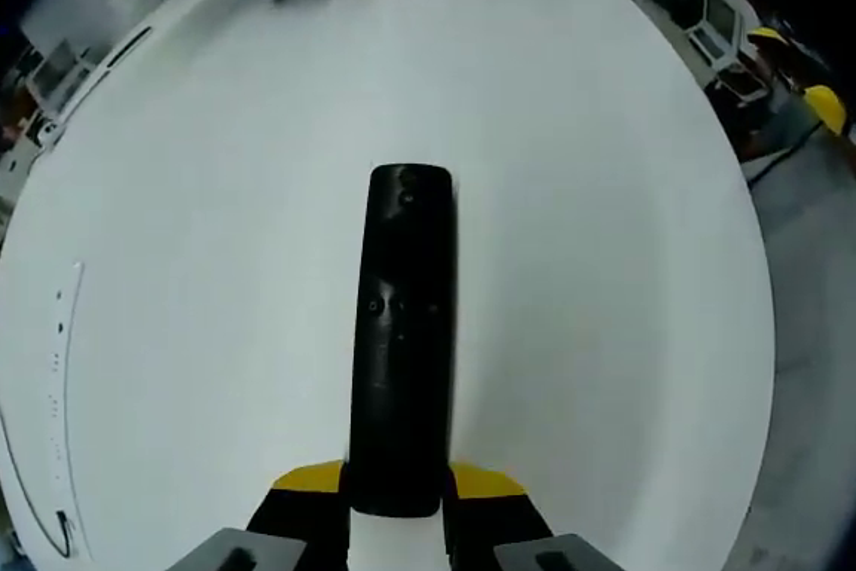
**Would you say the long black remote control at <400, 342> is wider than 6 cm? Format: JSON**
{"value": false}

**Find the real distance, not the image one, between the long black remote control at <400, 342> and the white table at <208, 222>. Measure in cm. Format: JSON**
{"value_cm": 13.2}

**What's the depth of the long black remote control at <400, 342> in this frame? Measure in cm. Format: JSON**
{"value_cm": 12.4}

